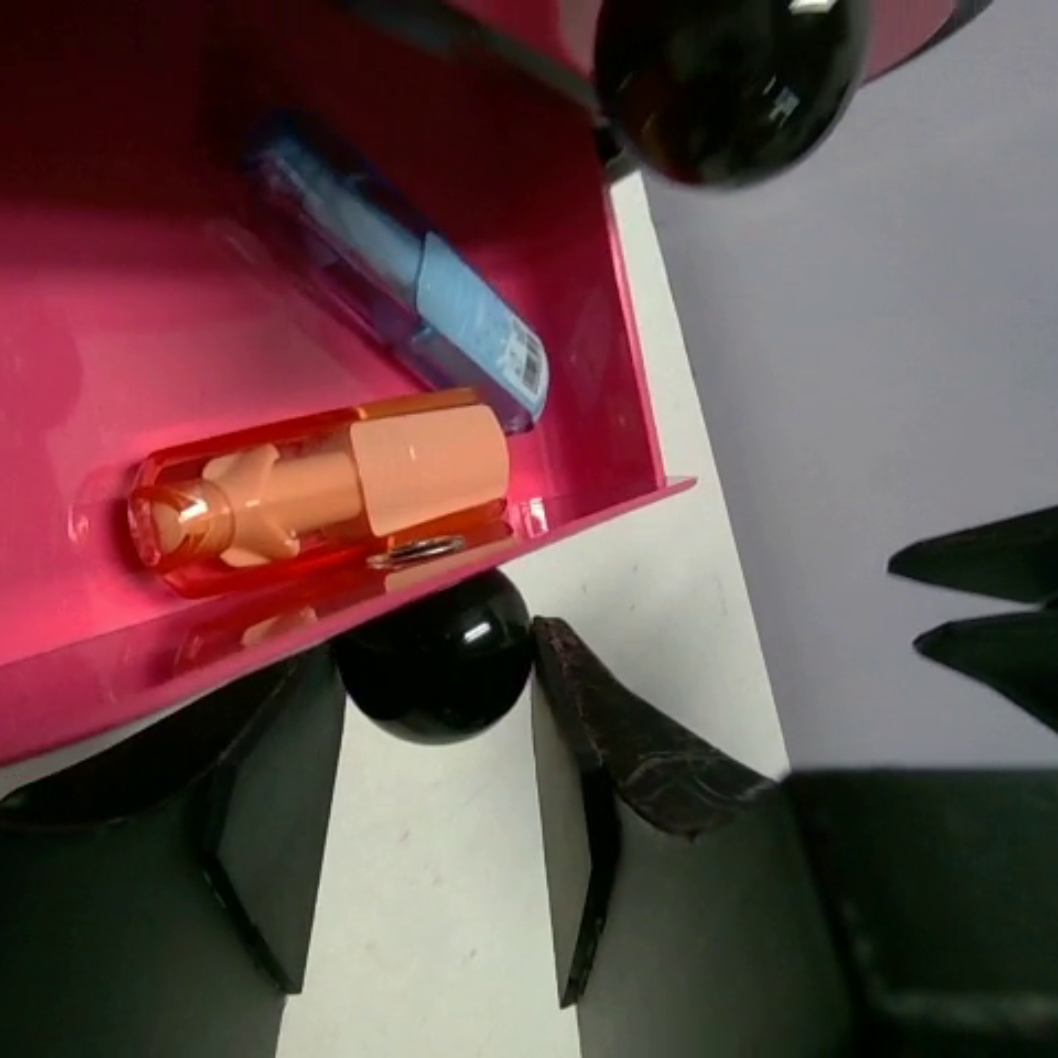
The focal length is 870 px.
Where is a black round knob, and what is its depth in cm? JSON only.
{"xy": [435, 671], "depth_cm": 12.6}
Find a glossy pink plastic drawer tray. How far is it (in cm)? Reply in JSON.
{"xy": [29, 298], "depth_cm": 11.6}
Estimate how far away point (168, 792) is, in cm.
7.2
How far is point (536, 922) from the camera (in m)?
0.315
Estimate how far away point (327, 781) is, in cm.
13.0
